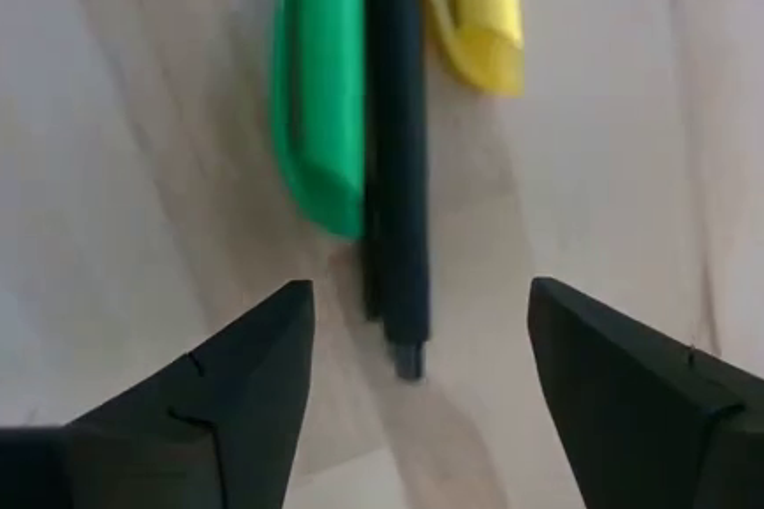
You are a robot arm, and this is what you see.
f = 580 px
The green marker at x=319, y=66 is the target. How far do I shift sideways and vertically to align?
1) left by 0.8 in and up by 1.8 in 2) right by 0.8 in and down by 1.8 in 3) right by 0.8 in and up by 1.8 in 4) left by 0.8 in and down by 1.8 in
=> 1
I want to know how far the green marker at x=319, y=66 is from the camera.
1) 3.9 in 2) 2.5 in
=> 1
